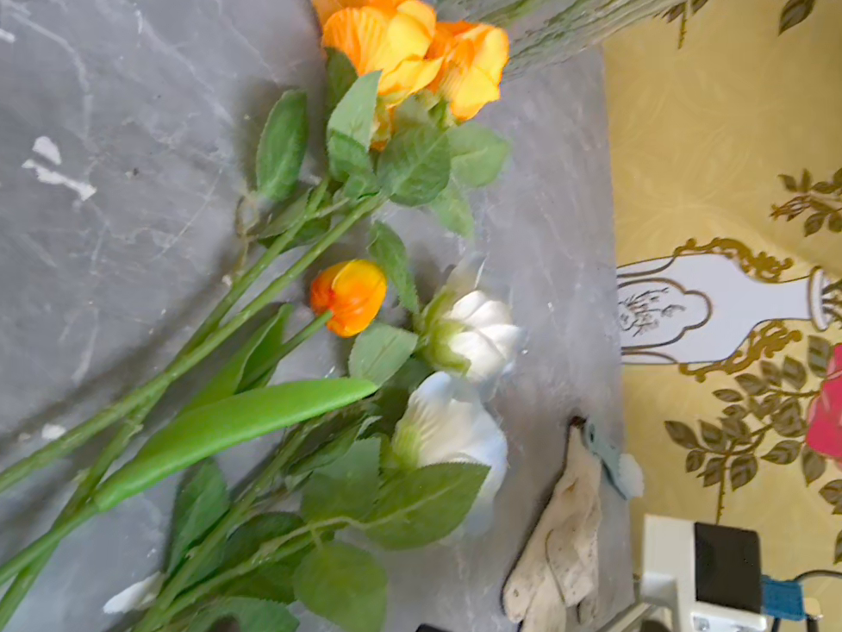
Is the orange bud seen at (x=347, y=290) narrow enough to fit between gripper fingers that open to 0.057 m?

yes

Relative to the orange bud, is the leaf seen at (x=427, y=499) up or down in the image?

down

